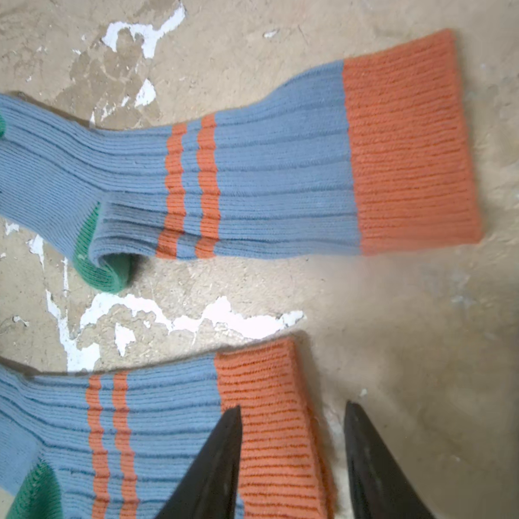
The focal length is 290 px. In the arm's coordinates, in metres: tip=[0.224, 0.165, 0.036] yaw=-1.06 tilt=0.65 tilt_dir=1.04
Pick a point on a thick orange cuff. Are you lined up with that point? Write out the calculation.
Thick orange cuff: at (267, 386)
Spot straight below the gripper: (316, 394)
Offset right in the picture ≈ -0.019 m
Offset up in the picture ≈ 0.003 m
Picture right, in the arm's axes = (cos(yaw), sin(yaw)) = (cos(-1.06), sin(-1.06)) = (0.489, -0.872)
Picture up, in the arm's axes = (-sin(yaw), cos(yaw)) = (0.872, 0.489)
Move = offset right × picture right + offset up × picture up = -0.019 × (0.489, -0.872) + 0.003 × (0.872, 0.489) = (-0.007, 0.018) m
Goal = tip + move = (0.224, 0.165) + (-0.007, 0.018) = (0.217, 0.183) m
Distance to move = √((-0.007)² + 0.018²) = 0.019 m
Lined up (within 0.02 m)? 0.019 < 0.02, so yes
